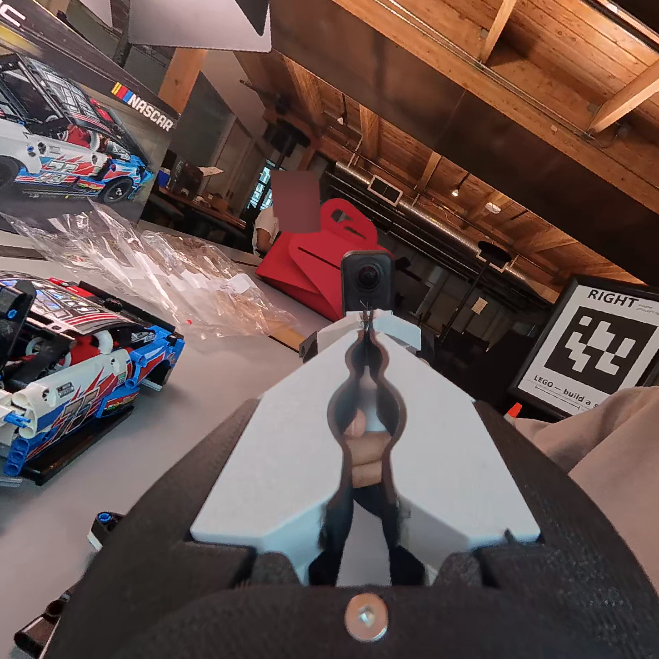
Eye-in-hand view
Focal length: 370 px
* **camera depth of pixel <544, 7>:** 3.002 m
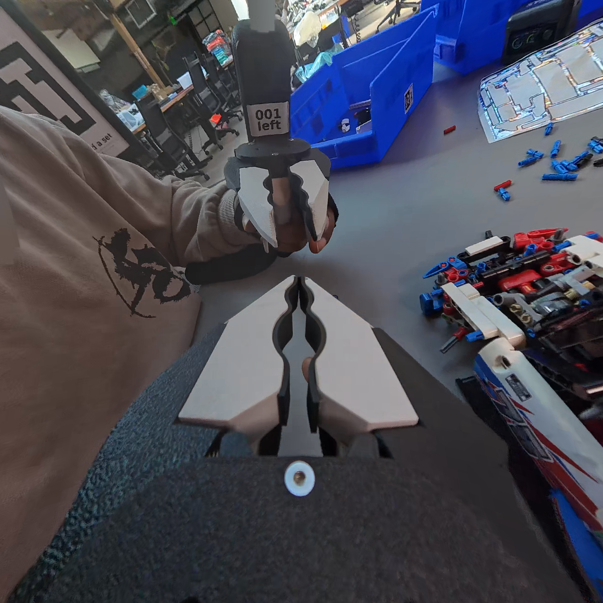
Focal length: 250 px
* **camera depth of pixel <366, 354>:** 0.083 m
